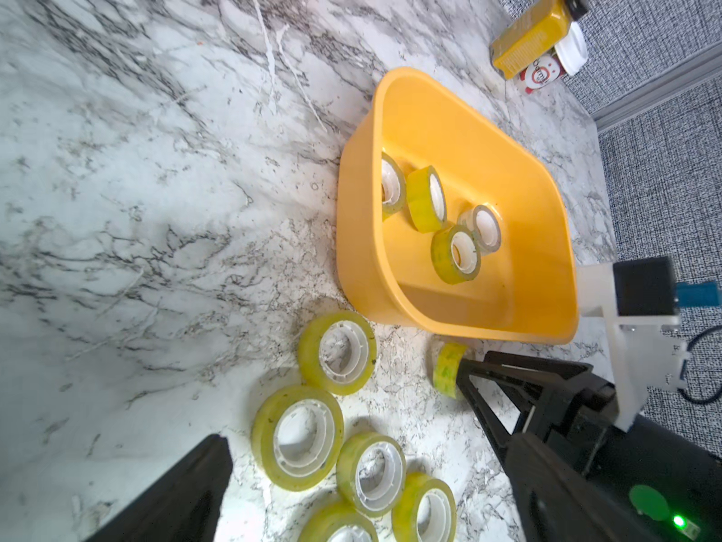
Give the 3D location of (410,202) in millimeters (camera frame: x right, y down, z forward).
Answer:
(39, -49, 233)

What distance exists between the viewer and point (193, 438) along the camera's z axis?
14.2cm

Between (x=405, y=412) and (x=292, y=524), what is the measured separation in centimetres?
9.5

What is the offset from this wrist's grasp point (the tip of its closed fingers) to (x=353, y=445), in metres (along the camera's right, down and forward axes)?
(-0.006, 0.047, 0.088)

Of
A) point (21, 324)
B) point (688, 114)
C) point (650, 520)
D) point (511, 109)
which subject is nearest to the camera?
point (21, 324)

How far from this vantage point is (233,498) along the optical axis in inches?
5.79

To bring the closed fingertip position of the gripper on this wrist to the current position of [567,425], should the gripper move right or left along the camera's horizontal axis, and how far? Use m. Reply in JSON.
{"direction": "right", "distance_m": 0.121}

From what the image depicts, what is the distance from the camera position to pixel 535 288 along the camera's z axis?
297 millimetres

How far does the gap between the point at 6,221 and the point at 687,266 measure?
830 mm

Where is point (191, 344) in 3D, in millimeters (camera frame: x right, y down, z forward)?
(-83, 34, 149)

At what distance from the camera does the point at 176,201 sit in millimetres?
157

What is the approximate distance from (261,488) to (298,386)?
0.163 ft

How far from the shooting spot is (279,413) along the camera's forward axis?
0.150 meters

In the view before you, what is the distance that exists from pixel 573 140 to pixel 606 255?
0.201 metres

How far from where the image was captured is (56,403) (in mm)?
119

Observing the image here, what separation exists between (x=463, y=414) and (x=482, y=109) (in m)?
0.323

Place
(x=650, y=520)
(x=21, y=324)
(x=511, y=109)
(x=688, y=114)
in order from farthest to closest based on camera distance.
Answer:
(x=688, y=114) → (x=511, y=109) → (x=650, y=520) → (x=21, y=324)

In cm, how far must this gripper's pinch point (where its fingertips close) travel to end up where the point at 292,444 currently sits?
9.2

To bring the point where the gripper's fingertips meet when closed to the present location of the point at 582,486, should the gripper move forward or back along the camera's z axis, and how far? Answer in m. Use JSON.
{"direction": "back", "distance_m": 0.026}

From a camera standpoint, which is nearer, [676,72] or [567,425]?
[567,425]

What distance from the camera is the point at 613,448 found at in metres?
0.162

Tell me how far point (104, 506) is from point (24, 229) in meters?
0.110

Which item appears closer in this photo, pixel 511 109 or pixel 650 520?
pixel 650 520

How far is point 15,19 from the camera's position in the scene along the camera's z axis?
0.135 m

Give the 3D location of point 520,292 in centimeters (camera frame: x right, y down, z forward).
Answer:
(16.3, 2.1, 30.9)

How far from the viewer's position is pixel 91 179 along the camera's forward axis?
13.9cm
